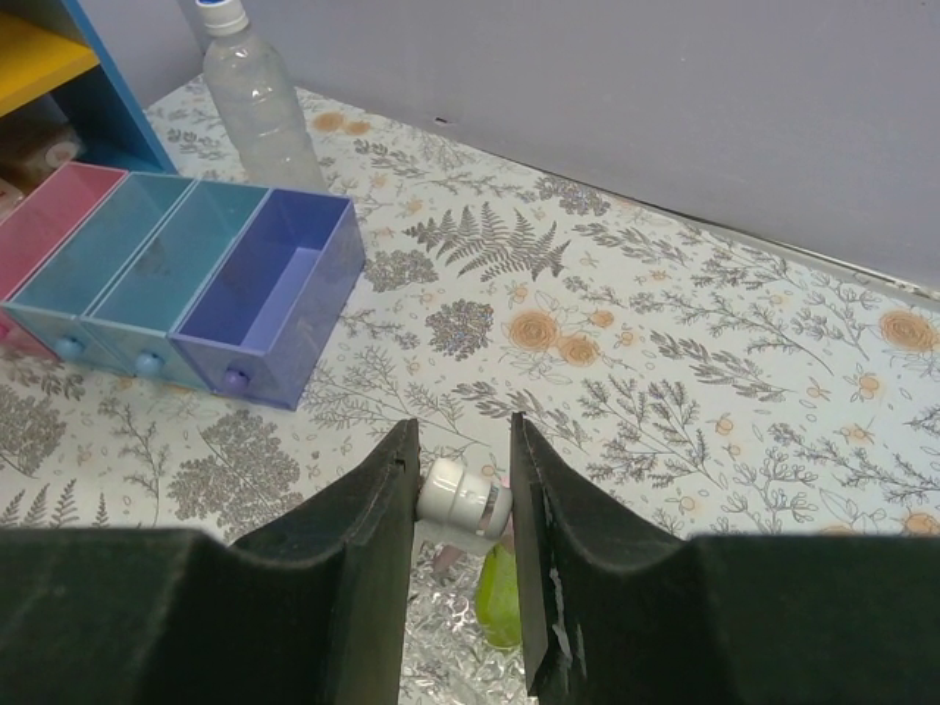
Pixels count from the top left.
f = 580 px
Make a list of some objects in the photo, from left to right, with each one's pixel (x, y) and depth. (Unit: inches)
1. pink plastic drawer: [44, 219]; 20.7 in
2. teal plastic drawer: [52, 304]; 18.3 in
3. blue and yellow shelf: [52, 50]; 20.4 in
4. teal plastic drawer: [135, 317]; 18.1 in
5. purple plastic drawer: [257, 332]; 19.2 in

